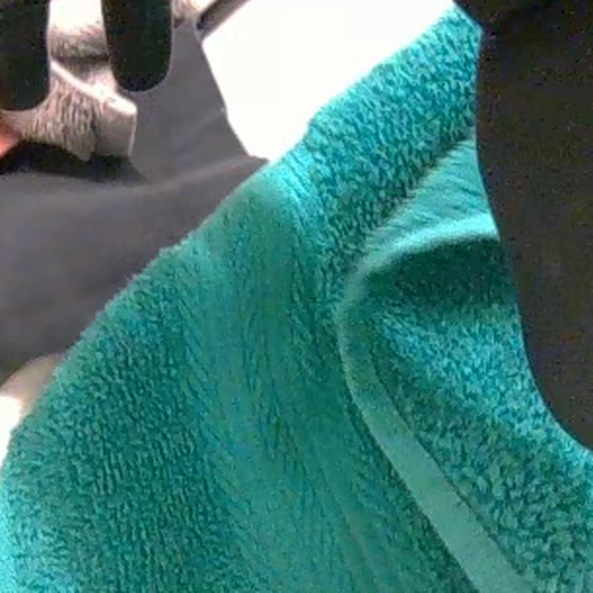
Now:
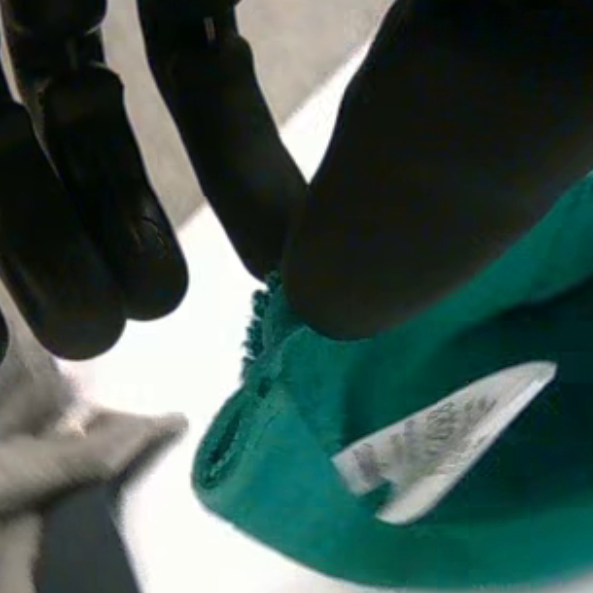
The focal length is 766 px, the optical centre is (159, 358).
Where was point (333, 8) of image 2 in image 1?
out of view
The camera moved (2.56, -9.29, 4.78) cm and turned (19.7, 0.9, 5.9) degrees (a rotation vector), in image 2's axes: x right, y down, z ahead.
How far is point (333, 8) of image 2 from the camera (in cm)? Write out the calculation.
Match in image 1: out of view, so can't triangulate
Depth: about 77.2 cm
